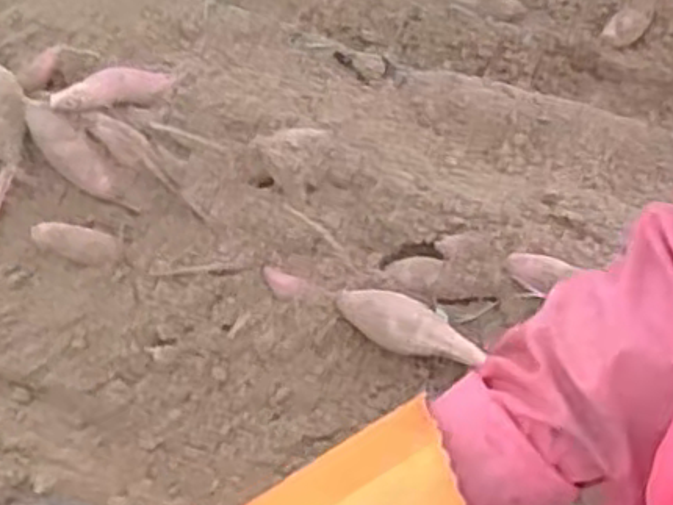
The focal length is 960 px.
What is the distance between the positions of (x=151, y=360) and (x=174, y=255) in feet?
0.526

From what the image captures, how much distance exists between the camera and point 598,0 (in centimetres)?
167.5

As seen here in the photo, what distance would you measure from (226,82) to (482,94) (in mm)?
414

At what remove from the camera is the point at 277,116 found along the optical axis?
1474mm

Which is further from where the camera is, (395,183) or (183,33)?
(183,33)

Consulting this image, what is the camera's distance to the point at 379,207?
1.410 m

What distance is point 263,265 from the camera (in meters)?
1.377

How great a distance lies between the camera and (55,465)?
1.408m

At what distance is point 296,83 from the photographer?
156.9 centimetres

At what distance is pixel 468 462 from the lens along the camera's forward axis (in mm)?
433

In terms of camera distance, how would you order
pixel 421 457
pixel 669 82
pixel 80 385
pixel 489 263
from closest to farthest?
pixel 421 457
pixel 489 263
pixel 80 385
pixel 669 82

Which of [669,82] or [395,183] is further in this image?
[669,82]

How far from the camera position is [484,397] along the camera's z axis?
0.439 metres

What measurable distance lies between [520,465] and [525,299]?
0.841 metres

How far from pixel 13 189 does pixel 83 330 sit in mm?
237

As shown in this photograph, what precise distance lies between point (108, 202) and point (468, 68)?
0.648m

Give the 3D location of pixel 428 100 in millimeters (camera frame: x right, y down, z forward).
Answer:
(148, -245, 1566)

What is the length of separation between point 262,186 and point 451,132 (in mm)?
340

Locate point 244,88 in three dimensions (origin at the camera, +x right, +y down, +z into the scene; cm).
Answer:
(-14.3, -25.7, 153.1)

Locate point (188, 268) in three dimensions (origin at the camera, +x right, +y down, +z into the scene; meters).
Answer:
(-0.212, 0.023, 1.393)

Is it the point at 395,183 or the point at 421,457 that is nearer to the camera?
the point at 421,457

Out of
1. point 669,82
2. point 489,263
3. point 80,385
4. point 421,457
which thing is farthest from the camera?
point 669,82

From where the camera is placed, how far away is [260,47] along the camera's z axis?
1645 mm
